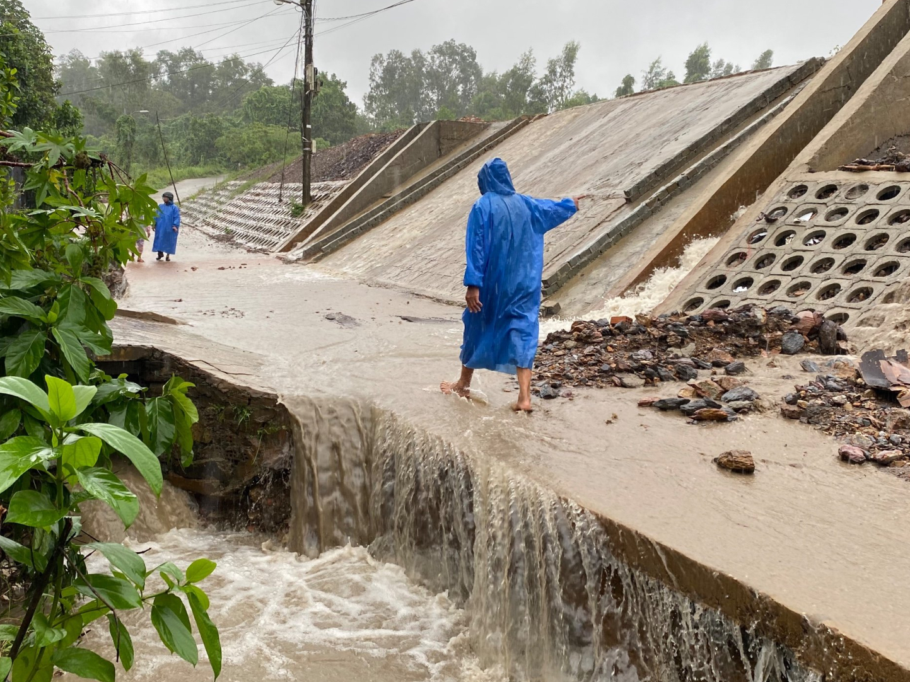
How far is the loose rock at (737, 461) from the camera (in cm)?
419.5
